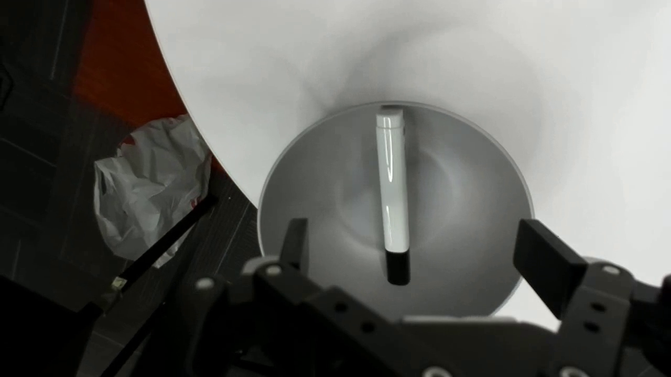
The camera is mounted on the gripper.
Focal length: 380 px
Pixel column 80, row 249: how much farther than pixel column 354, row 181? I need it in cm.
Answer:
About 104.0 cm.
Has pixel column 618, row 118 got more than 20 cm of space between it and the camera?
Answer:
Yes.
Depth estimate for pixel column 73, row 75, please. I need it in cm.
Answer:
About 109.1 cm.
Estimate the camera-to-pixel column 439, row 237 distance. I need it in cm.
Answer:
About 30.0 cm.
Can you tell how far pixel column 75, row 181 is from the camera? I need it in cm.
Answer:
About 123.0 cm.
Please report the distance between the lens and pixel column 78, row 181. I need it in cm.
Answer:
About 122.8 cm.
